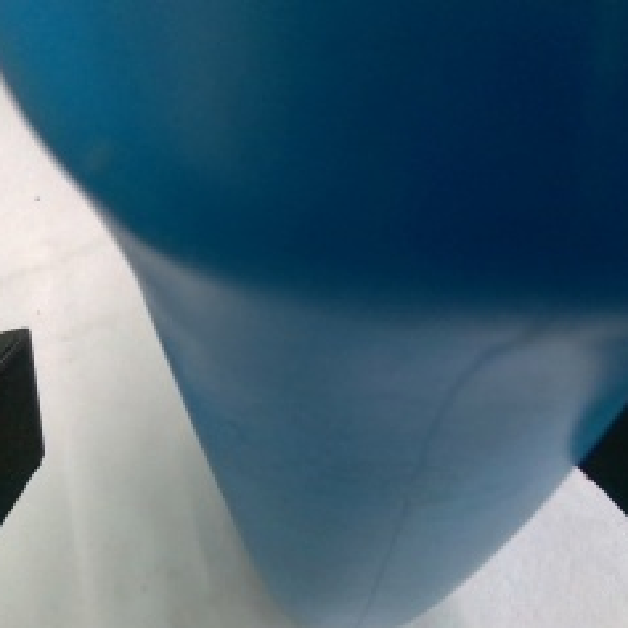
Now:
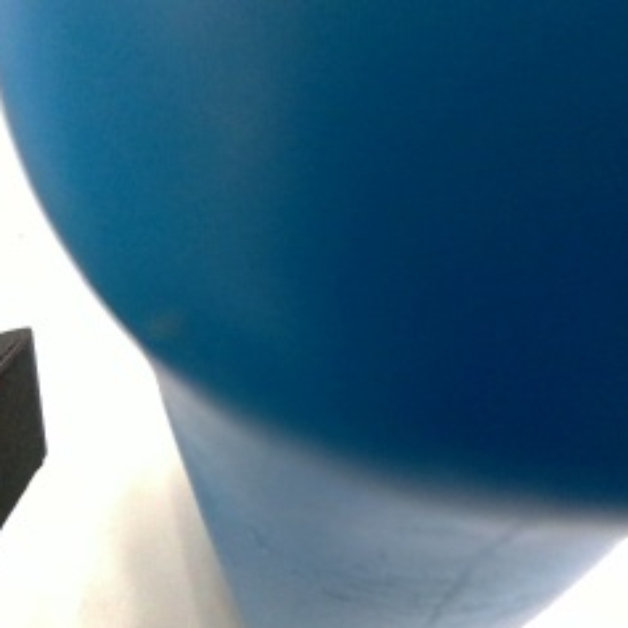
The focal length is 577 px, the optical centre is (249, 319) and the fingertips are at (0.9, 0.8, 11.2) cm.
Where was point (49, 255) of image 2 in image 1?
[64, 218]
